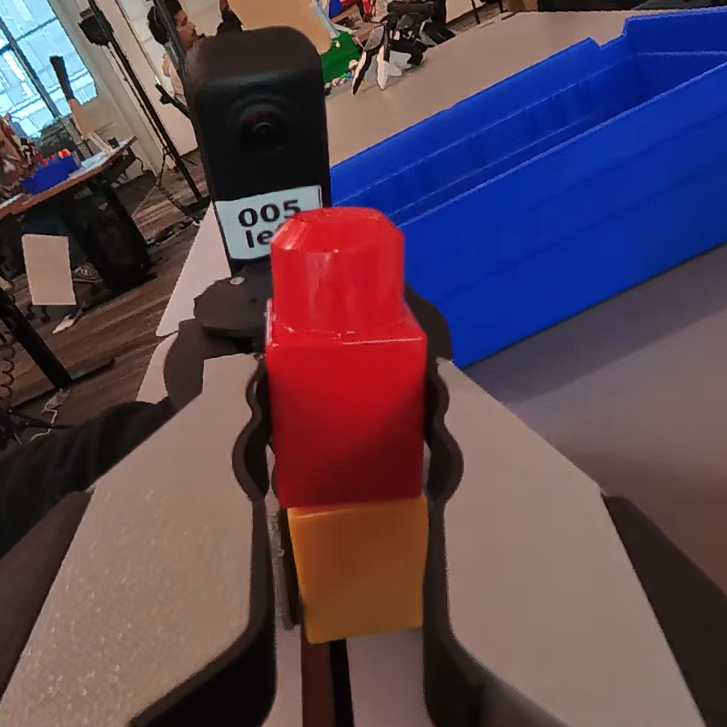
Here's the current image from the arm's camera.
> Need to know the nearer one: point (486,56) or point (557,64). Reply in plain English.
Point (557,64), I think.
> How far back is point (552,226) relative to point (66,579), as seen by the camera? Reply in plain English.
0.289 m more distance.
> Estimate the distance from the camera to point (309,679). Reply in plain English.
About 0.249 m from the camera.
> camera to point (695,591) distance pls
Reply in plain English.
0.077 m from the camera.
> Not the pixel distance, the real one: how far is point (552,226) from point (486,56)? Reply in plain English.
It comes to 1.056 m.
